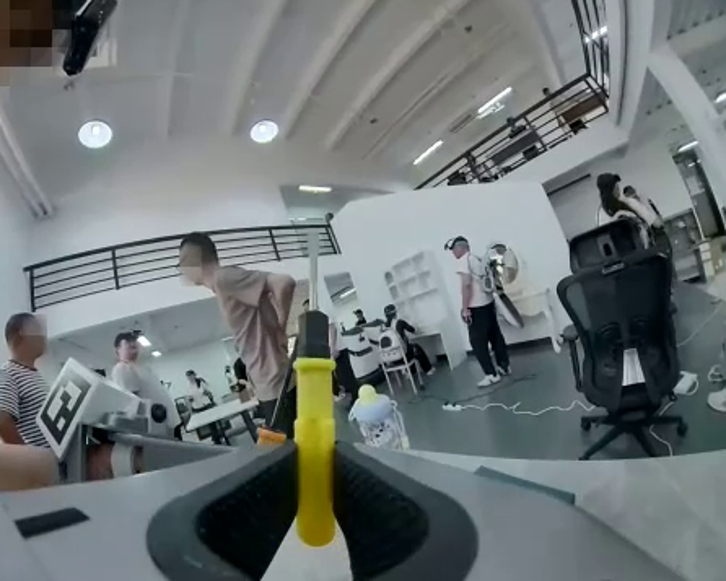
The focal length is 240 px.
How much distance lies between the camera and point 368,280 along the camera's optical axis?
16.521 feet

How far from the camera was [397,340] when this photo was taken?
3708mm

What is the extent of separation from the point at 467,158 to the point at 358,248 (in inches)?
124.24

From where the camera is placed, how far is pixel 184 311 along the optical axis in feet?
12.061

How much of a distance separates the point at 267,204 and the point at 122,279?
3.251 m

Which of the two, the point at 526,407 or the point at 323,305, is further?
the point at 323,305

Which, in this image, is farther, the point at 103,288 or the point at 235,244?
the point at 235,244

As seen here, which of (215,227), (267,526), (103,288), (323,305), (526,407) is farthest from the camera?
(323,305)

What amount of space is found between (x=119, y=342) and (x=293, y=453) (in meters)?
2.574

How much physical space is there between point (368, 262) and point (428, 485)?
4.952m

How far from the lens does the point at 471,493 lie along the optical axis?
55 millimetres

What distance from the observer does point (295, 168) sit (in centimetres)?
561.2

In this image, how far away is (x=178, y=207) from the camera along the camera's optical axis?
380.1 centimetres

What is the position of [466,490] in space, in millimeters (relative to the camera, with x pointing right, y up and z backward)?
(33, -57, -57)

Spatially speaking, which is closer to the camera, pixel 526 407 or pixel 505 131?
pixel 526 407

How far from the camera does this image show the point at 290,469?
84mm

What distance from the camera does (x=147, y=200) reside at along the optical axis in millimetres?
3455

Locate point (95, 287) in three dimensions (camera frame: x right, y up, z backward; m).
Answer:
(-4.310, 0.210, -2.598)

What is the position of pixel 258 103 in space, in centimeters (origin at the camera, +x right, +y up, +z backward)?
(-201.5, 404.2, -430.0)

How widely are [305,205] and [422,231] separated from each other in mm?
3016

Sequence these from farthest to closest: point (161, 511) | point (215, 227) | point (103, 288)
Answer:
point (215, 227)
point (103, 288)
point (161, 511)

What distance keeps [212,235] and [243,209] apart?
0.905 m

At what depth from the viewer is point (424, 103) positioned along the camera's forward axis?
18.113 ft
